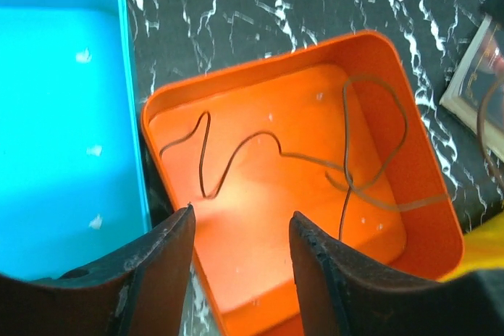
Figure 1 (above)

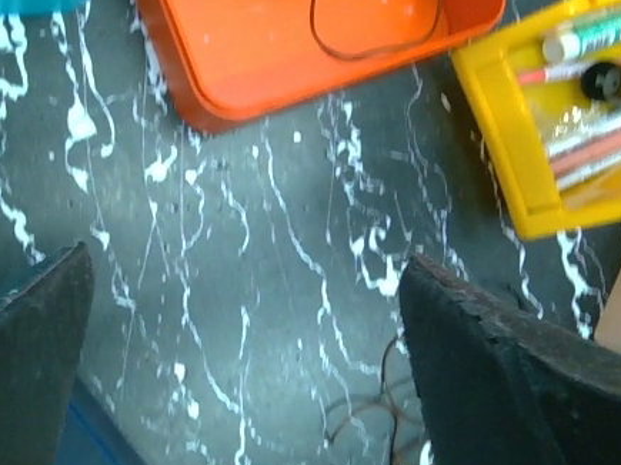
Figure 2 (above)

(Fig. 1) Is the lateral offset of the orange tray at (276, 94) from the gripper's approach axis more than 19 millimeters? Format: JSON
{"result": true}
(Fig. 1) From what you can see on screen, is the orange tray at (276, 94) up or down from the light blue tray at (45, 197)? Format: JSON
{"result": "up"}
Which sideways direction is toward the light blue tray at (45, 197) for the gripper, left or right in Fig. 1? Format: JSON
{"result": "left"}
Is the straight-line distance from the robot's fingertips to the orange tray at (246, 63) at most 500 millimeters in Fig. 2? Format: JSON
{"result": true}
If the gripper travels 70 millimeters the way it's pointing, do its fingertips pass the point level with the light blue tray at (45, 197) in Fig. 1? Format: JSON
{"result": true}
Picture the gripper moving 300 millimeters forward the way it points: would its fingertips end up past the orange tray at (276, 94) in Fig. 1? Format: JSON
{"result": true}
